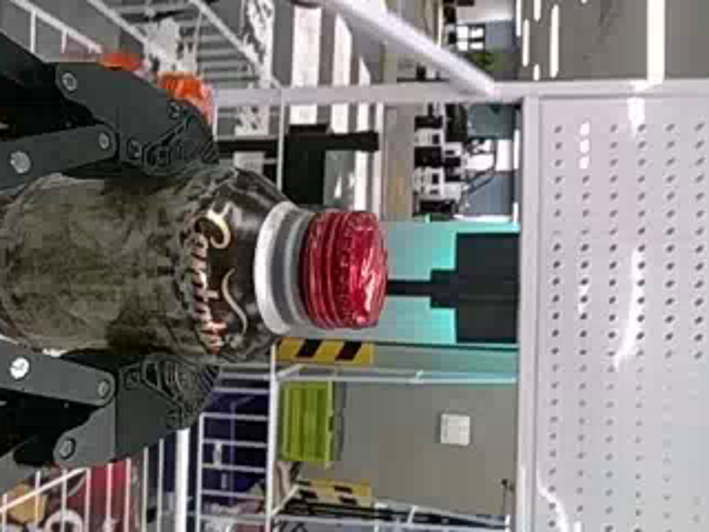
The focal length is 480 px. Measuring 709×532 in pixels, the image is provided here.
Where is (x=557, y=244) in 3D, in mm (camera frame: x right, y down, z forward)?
(190, -20, 437)

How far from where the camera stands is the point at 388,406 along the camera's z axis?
2105mm

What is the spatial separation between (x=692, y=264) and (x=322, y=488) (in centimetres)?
198.8

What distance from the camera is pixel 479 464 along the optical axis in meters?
1.986

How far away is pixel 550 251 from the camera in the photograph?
437mm

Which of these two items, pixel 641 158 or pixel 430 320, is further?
pixel 430 320

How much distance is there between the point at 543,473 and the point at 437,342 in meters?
1.631

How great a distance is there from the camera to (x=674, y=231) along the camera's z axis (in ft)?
1.371

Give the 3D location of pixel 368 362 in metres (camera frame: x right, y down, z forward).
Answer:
(0.064, 0.414, 2.069)

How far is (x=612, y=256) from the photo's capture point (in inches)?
16.81

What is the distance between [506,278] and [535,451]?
974 mm

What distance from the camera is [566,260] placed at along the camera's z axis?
0.435 metres

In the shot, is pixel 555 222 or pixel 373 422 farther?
pixel 373 422

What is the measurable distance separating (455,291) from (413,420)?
97.1cm

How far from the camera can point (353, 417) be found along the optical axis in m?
2.145

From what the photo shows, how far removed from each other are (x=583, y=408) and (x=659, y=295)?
12.5cm

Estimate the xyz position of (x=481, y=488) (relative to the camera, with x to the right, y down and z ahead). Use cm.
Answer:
(53.6, 93.7, 197.9)

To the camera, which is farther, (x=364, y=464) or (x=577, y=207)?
(x=364, y=464)

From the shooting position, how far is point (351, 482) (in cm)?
212.2

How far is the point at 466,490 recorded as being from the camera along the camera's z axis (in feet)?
6.541

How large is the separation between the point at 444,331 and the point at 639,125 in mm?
1672
